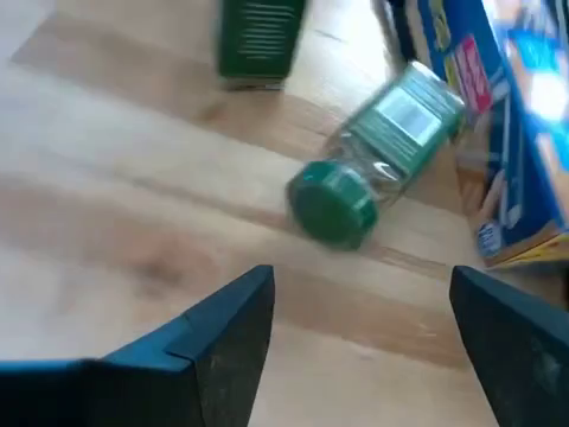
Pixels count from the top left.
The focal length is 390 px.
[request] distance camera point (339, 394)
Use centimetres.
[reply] Around 16.8 centimetres.
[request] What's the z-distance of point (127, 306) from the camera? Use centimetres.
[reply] I'd say 16.9 centimetres.
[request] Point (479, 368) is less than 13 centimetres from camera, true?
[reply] Yes.
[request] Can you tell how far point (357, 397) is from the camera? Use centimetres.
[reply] Somewhere near 16.9 centimetres.
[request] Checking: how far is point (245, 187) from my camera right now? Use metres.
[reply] Its depth is about 0.203 metres.
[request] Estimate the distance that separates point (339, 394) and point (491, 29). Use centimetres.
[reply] ~21.6 centimetres
